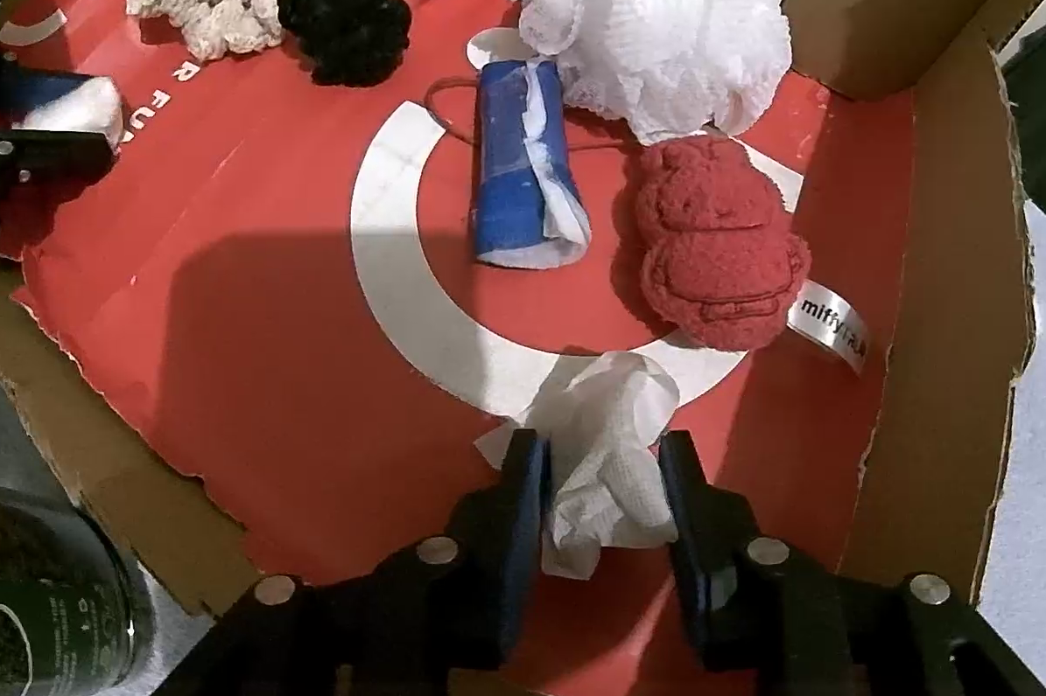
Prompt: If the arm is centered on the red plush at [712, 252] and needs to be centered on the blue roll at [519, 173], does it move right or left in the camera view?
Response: Left

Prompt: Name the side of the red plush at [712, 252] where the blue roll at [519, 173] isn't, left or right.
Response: Right

